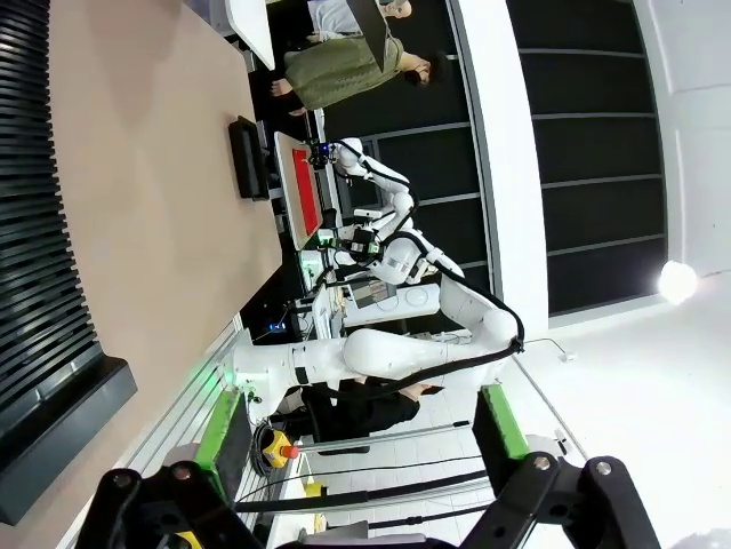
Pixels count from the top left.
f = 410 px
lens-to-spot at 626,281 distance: 5.08 m
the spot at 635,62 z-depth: 4.21 m
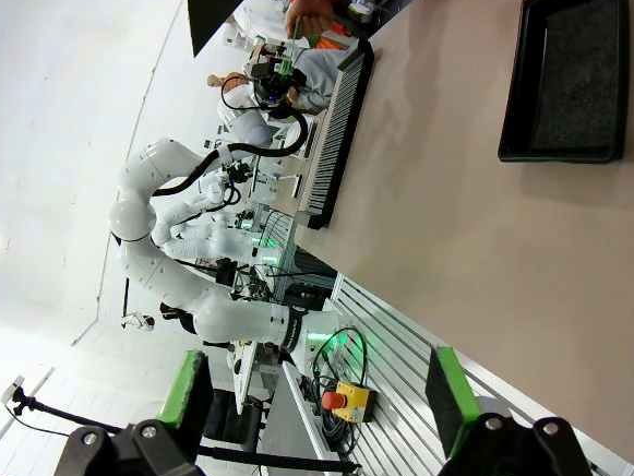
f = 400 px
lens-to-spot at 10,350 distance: 3.25 m
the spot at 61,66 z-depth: 4.06 m
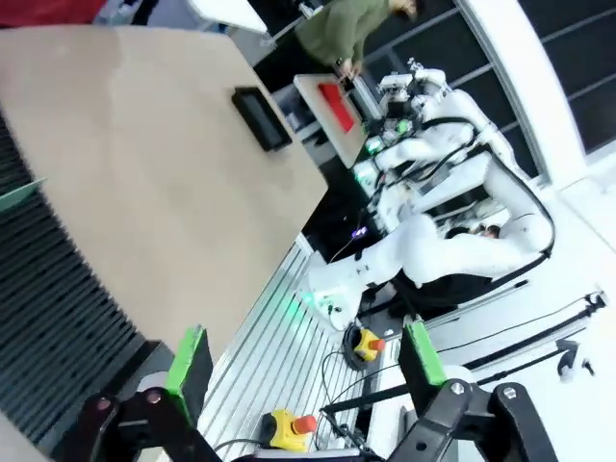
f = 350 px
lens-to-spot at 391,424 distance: 0.98 m
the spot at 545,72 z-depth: 3.39 m
